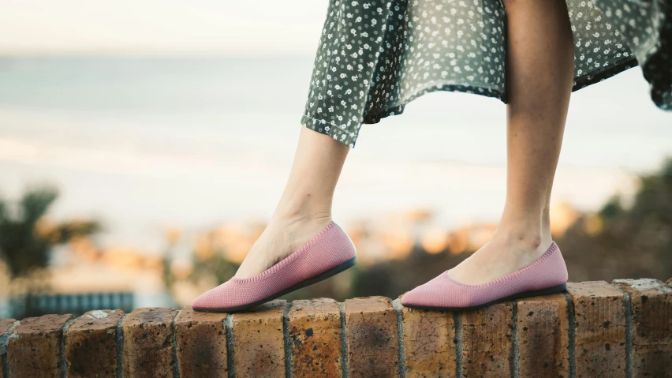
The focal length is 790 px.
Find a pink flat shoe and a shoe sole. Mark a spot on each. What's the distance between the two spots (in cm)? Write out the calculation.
Pink flat shoe: pixel (493, 290), depth ≈ 112.2 cm
Shoe sole: pixel (497, 301), depth ≈ 112.7 cm
Difference in the image plane ≈ 1.7 cm
Depth difference = 112.7 − 112.2 = 0.5 cm
Straight-line distance = √(difference in the image plane² + depth difference²) = √(1.7² + 0.5²) = 1.8 cm
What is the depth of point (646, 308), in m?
1.134
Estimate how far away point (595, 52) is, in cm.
115.8
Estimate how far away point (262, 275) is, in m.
1.169
